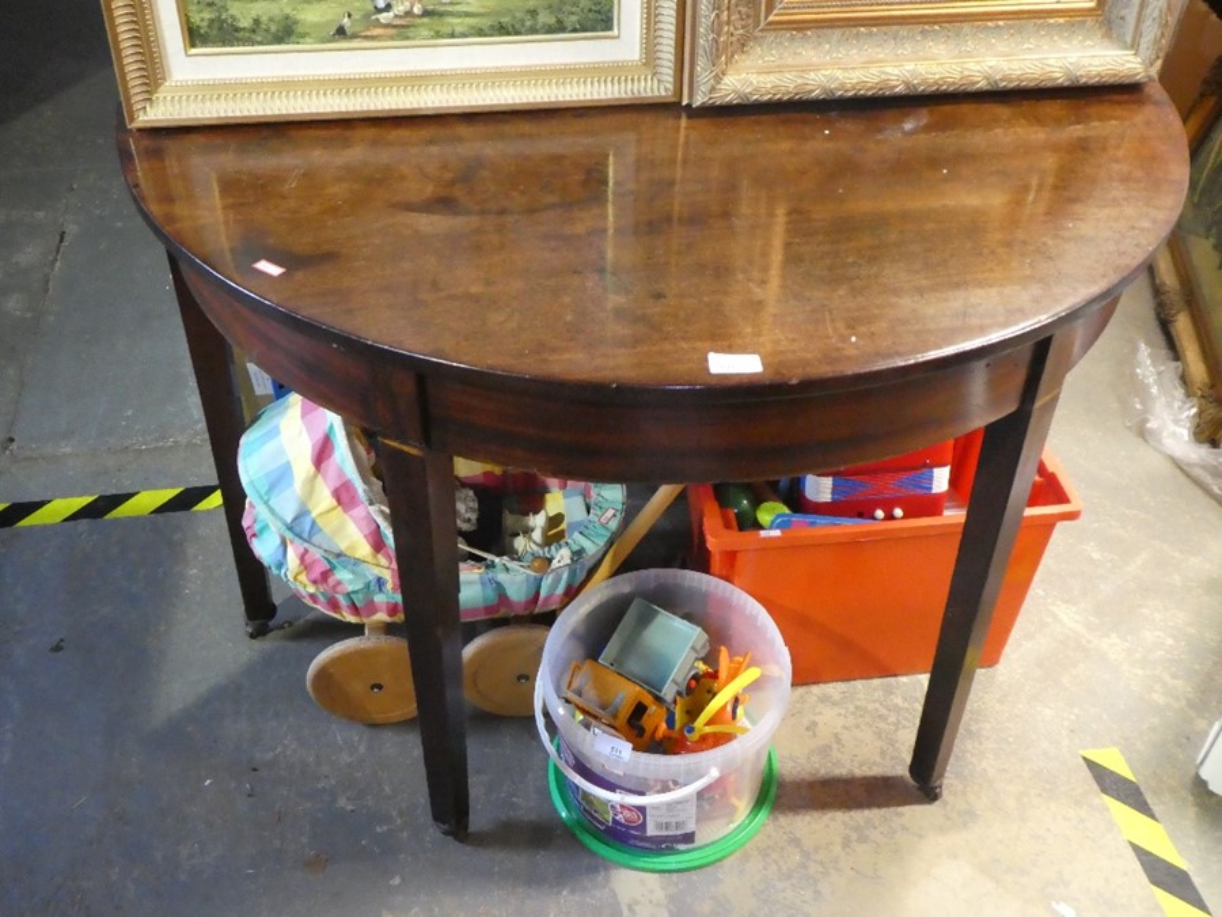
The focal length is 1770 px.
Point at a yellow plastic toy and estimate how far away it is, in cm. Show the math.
Pixel: (710, 707)
Opposite edges: (672, 753), (750, 654)
Size in pixels = √((750 - 672)² + (753 - 654)²) = 126 px
True size ≈ 13.8 cm
Distance from the camera = focal length × true size / size in pixels = 1770 × 13.8 / 126 = 193.9 cm
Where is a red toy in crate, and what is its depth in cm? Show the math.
Pixel: (883, 487)
Opposite edges: (799, 501), (949, 476)
Size in pixels = √((949 - 799)² + (501 - 476)²) = 152 px
True size ≈ 17.1 cm
Distance from the camera = focal length × true size / size in pixels = 1770 × 17.1 / 152 = 199.1 cm
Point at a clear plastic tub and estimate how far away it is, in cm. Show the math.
Pixel: (664, 779)
Opposite edges: (651, 849), (678, 572)
Size in pixels = √((678 - 651)² + (849 - 572)²) = 278 px
True size ≈ 30.5 cm
Distance from the camera = focal length × true size / size in pixels = 1770 × 30.5 / 278 = 194.2 cm
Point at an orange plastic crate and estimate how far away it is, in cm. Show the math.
Pixel: (872, 578)
Opposite edges: (714, 575), (1081, 512)
Size in pixels = √((1081 - 714)² + (575 - 512)²) = 372 px
True size ≈ 42.7 cm
Distance from the camera = focal length × true size / size in pixels = 1770 × 42.7 / 372 = 203.2 cm
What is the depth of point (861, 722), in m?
2.112
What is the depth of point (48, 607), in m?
2.228
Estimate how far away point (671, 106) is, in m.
1.733
